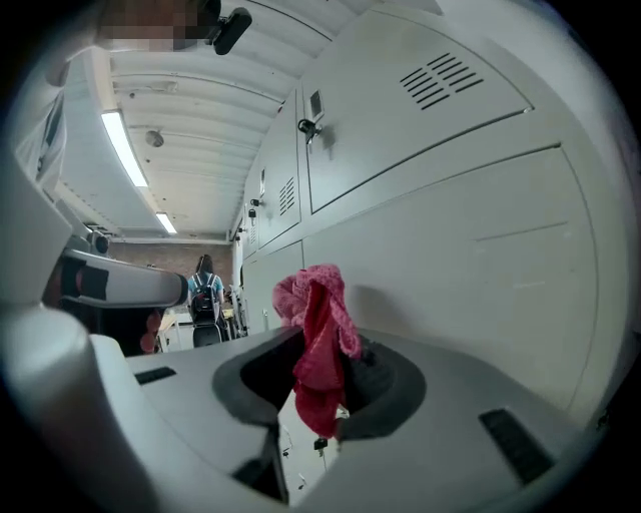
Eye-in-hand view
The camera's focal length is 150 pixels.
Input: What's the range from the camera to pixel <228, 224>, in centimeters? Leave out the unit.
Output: 360.4
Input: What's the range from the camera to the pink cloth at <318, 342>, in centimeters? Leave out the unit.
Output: 8.9
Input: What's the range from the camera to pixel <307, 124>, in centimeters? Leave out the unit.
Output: 19.0
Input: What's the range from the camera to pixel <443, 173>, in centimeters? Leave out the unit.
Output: 8.5
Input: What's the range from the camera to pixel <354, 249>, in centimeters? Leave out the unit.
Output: 15.5
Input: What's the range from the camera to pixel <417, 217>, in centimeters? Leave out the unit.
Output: 10.4
